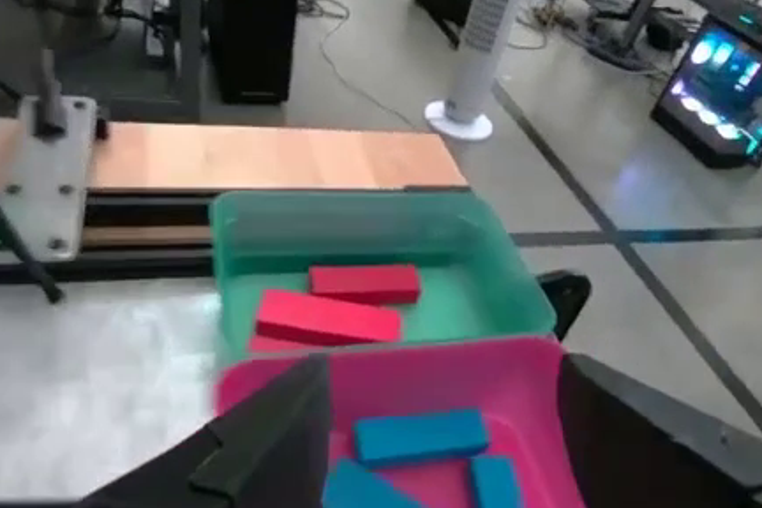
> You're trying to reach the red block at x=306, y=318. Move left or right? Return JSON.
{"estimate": "left"}
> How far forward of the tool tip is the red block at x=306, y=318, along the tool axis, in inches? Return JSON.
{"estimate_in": 9.1}
